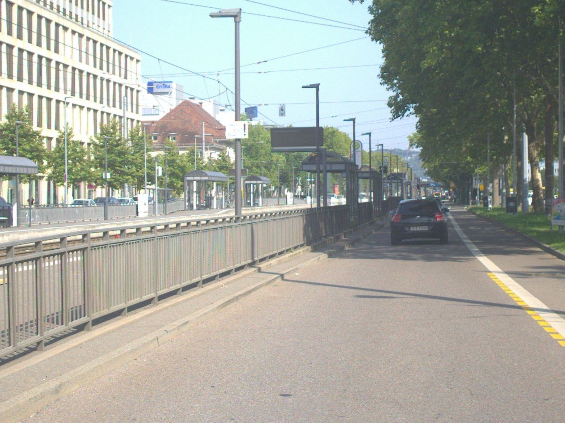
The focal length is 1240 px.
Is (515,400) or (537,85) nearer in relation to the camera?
(515,400)

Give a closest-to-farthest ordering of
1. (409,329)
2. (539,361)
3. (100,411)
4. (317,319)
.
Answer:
(100,411) → (539,361) → (409,329) → (317,319)

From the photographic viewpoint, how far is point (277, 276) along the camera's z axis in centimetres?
2183

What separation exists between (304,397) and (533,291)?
12.3m

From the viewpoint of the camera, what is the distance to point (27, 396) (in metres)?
8.62

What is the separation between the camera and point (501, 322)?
15.7m

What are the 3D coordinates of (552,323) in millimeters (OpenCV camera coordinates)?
(3399, 1407, 15707)

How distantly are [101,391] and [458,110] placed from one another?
70311 mm

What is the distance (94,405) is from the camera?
8.83m

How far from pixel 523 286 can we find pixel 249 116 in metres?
5.70

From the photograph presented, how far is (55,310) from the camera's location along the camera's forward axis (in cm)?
1066

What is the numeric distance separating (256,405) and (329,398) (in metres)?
0.71

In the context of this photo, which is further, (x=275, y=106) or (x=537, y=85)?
(x=537, y=85)

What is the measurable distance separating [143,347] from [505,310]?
7320 mm

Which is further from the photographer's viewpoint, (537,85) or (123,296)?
(537,85)

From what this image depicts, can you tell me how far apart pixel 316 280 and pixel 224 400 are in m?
13.3

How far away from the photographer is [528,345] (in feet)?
43.4

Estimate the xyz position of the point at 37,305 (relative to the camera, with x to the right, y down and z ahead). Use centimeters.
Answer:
(-201, 77, 1016)

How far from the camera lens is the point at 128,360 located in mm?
10614

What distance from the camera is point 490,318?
15936 mm

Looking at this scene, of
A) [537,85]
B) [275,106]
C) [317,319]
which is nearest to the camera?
[317,319]

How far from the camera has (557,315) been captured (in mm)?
16834

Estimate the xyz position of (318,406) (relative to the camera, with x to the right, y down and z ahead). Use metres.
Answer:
(0.27, 1.43, 9.14)
